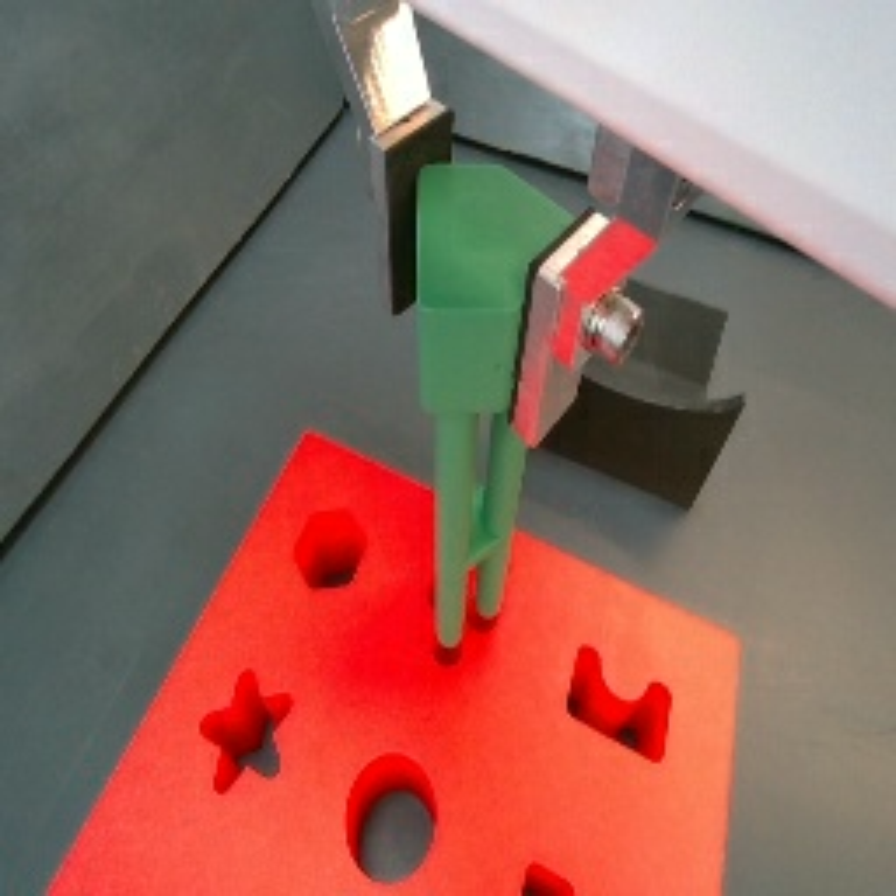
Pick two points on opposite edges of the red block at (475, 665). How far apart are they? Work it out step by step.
Actual span ≈ 24.5 cm
Edge pixels: (173, 665), (736, 665)
Span in pixels = 736 - 173 = 563 px
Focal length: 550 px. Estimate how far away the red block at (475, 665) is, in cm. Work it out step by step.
Distance = focal length * actual span / span in pixels = 550 * 24.5 / 563 = 23.9 cm
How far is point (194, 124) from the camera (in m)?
0.418
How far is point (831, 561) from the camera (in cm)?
31.5
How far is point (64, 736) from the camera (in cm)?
26.9
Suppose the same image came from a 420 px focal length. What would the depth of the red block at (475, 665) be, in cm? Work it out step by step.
Distance = focal length * actual span / span in pixels = 420 * 24.5 / 563 = 18.3 cm
